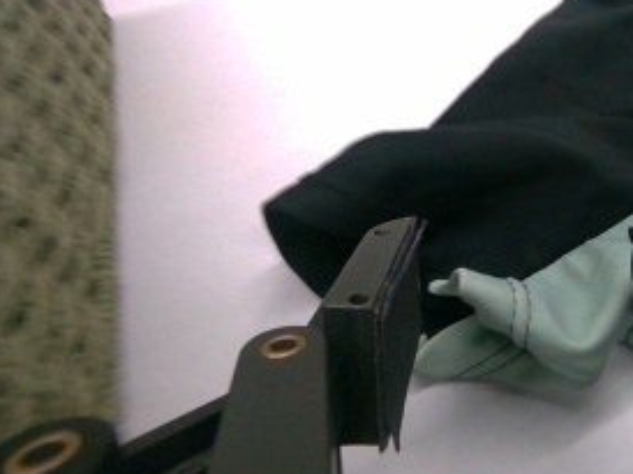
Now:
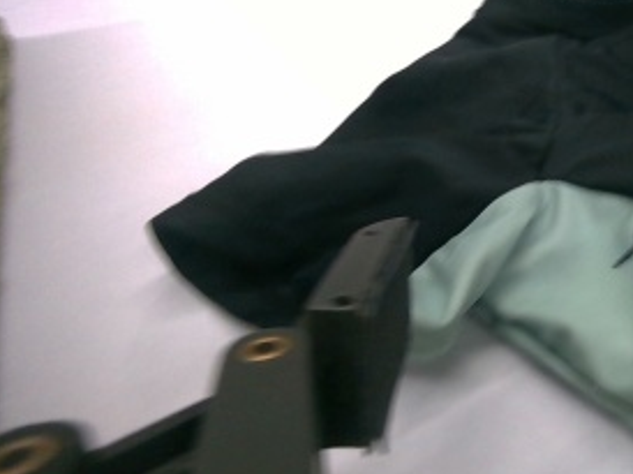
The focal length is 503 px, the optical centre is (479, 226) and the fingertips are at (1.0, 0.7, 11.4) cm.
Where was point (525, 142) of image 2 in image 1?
out of view
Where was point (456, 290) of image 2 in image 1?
[606, 305]
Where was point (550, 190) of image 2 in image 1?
out of view
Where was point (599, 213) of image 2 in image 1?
out of view
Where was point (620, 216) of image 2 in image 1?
out of view
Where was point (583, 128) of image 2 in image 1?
out of view
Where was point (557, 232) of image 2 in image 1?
out of view
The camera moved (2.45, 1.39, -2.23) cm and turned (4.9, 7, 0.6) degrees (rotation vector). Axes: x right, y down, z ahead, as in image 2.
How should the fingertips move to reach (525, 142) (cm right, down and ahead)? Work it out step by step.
In image 1: out of view, so can't triangulate
Estimated depth ≈ 17.8 cm
Right of the camera = (x − centre x) × depth / focal length = (525 − 479) × 17.8 / 503 = 1.6 cm
Down from the camera = (y − centre y) × depth / focal length = (142 − 226) × 17.8 / 503 = -3.0 cm
Offset = (right, down, depth) − fingertips = (1.6, -3.0, 17.8) − (1.0, 0.7, 11.4) = (0.6, -3.7, 6.4) cm
Between the fingers? no
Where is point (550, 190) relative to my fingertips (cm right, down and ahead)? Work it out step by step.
In image 1: out of view, so can't triangulate
Estimated depth ≈ 16.2 cm
Right of the camera = (x − centre x) × depth / focal length = (550 − 479) × 16.2 / 503 = 2.3 cm
Down from the camera = (y − centre y) × depth / focal length = (190 − 226) × 16.2 / 503 = -1.2 cm
Offset = (right, down, depth) − fingertips = (2.3, -1.2, 16.2) − (1.0, 0.7, 11.4) = (1.3, -1.9, 4.8) cm
Between the fingers? no
